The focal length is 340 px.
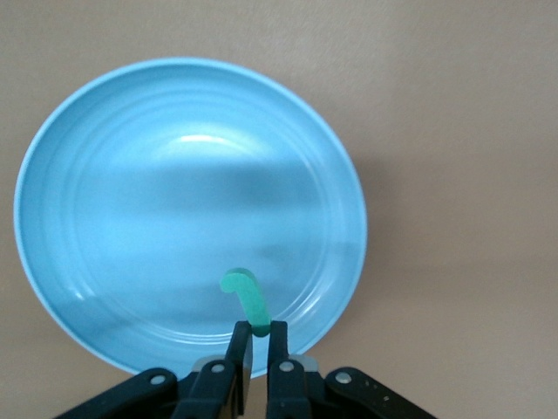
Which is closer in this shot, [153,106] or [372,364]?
[153,106]

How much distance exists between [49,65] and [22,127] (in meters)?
0.040

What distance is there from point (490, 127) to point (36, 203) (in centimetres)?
27.5

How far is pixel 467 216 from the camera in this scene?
0.228m

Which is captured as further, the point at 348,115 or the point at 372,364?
the point at 372,364

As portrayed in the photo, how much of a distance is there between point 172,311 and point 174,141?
111mm

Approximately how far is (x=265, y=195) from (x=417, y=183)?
99 millimetres

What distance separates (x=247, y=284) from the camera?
159 millimetres

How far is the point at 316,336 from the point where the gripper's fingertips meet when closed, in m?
0.062

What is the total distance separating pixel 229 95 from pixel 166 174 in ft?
0.196

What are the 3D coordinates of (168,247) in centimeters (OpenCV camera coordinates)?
(-7.1, 2.2, 21.3)

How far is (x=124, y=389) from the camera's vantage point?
0.341ft

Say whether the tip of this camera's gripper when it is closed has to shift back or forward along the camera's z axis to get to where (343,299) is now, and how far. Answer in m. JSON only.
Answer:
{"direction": "forward", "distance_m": 0.045}

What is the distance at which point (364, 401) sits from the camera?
0.098 m

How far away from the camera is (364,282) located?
0.236 meters

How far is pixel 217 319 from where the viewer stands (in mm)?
226

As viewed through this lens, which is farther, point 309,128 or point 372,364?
point 372,364

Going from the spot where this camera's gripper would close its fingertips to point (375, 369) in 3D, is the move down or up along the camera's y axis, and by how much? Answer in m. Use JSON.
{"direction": "down", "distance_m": 0.056}

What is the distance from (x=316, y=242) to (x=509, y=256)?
142 millimetres

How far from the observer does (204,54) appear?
19.2 cm

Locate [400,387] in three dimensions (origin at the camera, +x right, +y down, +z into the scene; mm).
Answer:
(92, 135, 260)

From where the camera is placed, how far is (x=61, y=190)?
192 millimetres

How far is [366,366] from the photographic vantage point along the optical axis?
25.3 centimetres

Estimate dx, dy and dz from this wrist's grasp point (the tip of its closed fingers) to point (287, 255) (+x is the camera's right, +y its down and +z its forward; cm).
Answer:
(1.4, -3.5, 5.3)

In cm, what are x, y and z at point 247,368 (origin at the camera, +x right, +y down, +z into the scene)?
(-1.4, 6.5, 14.1)
